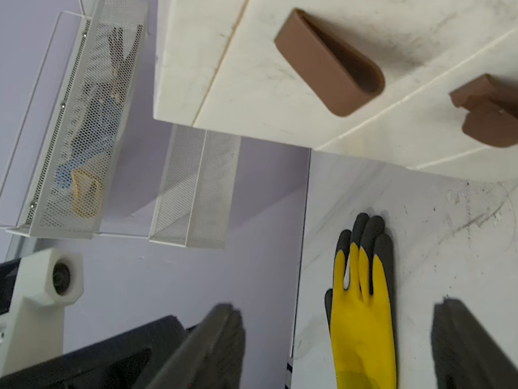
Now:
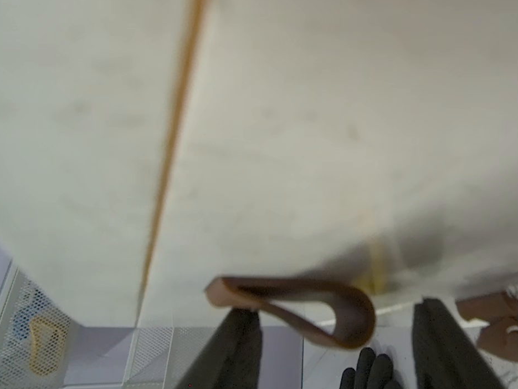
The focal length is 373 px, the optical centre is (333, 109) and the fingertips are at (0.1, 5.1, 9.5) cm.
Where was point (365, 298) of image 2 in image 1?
[380, 74]
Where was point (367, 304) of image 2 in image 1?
[380, 78]
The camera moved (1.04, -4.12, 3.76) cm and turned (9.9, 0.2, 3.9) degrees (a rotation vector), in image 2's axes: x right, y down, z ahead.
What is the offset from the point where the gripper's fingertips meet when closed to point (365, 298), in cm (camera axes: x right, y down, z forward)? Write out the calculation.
In image 1: (380, 74)
Lens distortion: small, but non-square pixels can throw off triangulation
Depth ≈ 9.5 cm
Right of the camera ≈ 0.8 cm
Down from the camera ≈ 4.5 cm
From the fingertips = (right, down, depth) − fingertips = (0.8, 4.5, 9.5) − (0.1, 5.1, 9.5) = (0.7, -0.6, 0.0) cm
Would closing now pinch that exact spot? yes
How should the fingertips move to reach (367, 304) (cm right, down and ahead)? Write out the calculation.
In image 1: (380, 78)
Lens distortion: small, but non-square pixels can throw off triangulation
Depth ≈ 9.5 cm
Right of the camera ≈ 0.9 cm
Down from the camera ≈ 4.6 cm
From the fingertips = (right, down, depth) − fingertips = (0.9, 4.6, 9.5) − (0.1, 5.1, 9.5) = (0.8, -0.5, 0.0) cm
Would closing now pinch that exact spot? yes
